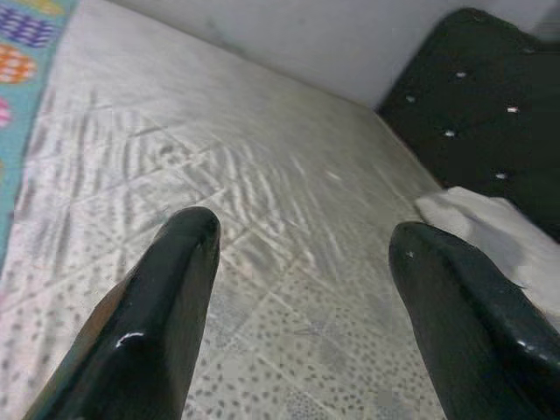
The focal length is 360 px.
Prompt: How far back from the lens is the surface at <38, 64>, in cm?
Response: 68.1 cm

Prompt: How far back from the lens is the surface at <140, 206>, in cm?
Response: 54.9 cm

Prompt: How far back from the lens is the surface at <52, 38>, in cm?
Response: 76.8 cm

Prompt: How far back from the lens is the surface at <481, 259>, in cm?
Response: 7.5 cm

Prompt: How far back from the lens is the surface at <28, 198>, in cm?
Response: 46.7 cm

